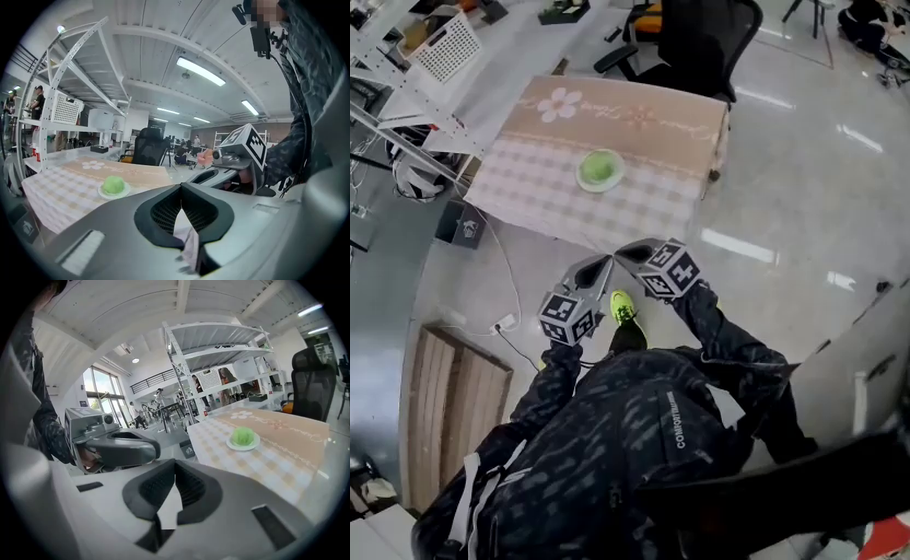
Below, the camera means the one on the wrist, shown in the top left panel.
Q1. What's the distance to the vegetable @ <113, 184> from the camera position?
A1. 11.1 in.

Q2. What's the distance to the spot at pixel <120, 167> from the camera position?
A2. 21.2 in.

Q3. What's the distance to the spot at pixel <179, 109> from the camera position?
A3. 189.4 in.

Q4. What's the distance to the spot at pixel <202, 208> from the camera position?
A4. 2.4 in.

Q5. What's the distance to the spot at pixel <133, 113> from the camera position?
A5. 194.4 in.

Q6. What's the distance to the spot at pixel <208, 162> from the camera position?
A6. 121.6 in.

